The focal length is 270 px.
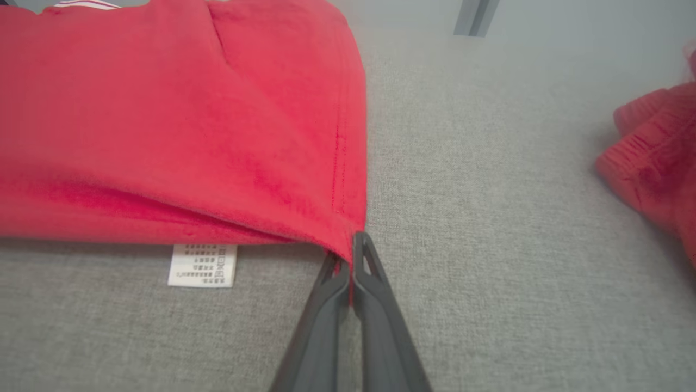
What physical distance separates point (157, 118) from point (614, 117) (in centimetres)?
26.7

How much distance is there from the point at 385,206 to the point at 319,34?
0.515 ft

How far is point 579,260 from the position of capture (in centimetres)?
12.1

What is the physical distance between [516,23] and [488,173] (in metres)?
0.54

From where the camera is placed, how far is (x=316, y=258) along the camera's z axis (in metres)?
0.12

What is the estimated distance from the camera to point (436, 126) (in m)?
0.17

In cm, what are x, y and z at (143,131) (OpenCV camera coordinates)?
(-10.7, -4.6, 13.8)

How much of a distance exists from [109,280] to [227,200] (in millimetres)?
59

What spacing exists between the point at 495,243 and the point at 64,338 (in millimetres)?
183

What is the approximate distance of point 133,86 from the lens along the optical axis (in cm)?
15.7

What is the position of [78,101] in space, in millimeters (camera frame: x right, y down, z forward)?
(-156, -68, 148)

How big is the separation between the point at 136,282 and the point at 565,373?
17.2 cm

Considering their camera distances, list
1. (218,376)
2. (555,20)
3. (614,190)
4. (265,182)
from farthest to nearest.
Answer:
(555,20) → (614,190) → (265,182) → (218,376)

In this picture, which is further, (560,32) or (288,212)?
(560,32)

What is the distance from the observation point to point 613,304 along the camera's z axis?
0.11 metres

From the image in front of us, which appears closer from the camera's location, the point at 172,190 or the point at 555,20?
the point at 172,190

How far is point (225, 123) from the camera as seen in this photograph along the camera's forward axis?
140 millimetres

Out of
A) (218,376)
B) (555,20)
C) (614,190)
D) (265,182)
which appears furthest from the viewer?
(555,20)

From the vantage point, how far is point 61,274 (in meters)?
0.11

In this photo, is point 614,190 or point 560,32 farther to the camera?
point 560,32

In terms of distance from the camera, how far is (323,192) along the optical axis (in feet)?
0.41

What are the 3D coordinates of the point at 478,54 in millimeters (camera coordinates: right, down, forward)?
(118, -149, 239)

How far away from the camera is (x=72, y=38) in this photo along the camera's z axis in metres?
0.18
